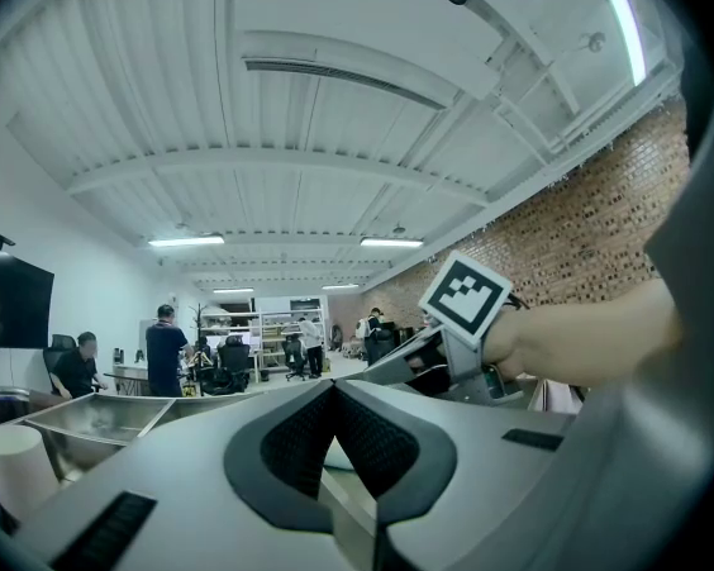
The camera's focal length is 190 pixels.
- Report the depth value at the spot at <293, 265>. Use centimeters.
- 424.3 cm
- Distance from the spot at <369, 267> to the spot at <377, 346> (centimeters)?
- 209.5 cm
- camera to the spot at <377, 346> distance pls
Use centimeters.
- 353.9 cm
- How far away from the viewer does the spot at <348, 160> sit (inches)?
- 67.2 in
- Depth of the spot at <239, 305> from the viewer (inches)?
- 177.6 in
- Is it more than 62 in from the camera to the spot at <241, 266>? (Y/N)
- Y
